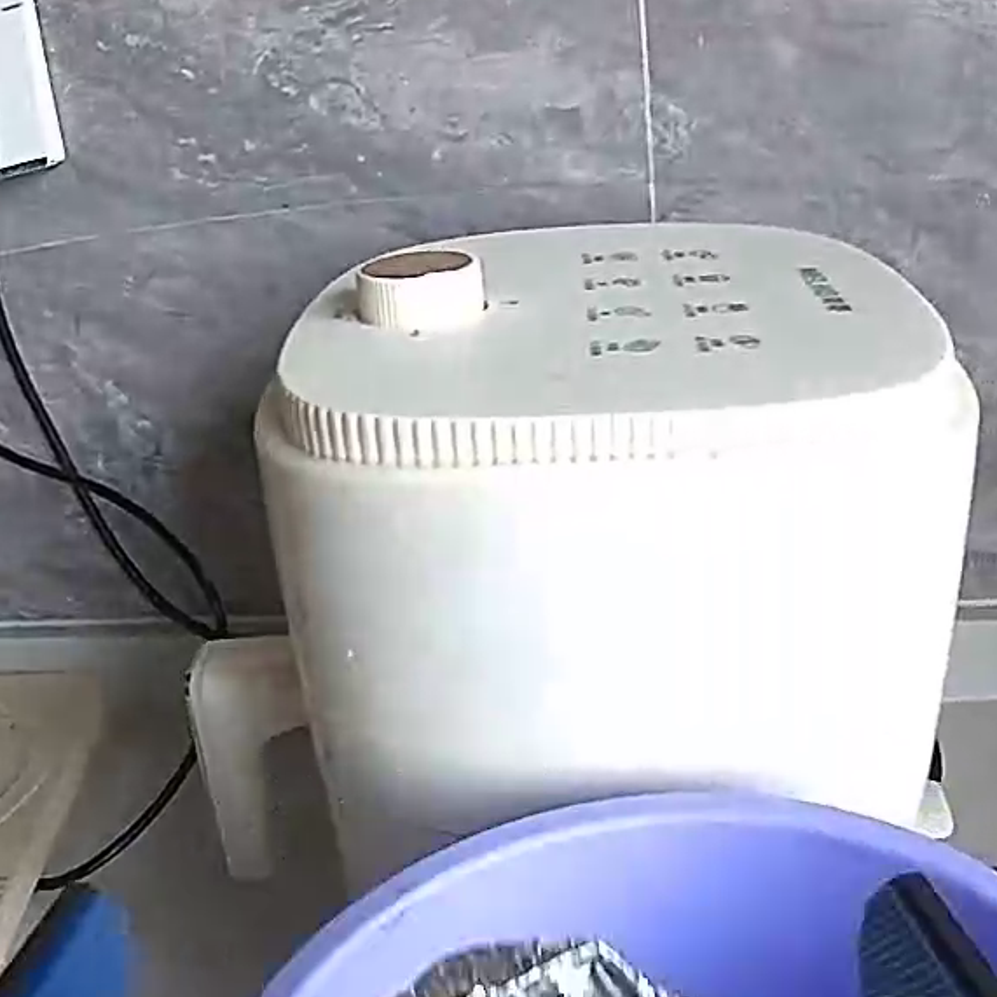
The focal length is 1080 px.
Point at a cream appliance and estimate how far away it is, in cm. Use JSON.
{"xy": [618, 505], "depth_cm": 23.7}
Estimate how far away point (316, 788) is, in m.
0.47
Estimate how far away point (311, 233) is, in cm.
44.9
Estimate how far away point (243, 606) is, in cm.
55.8
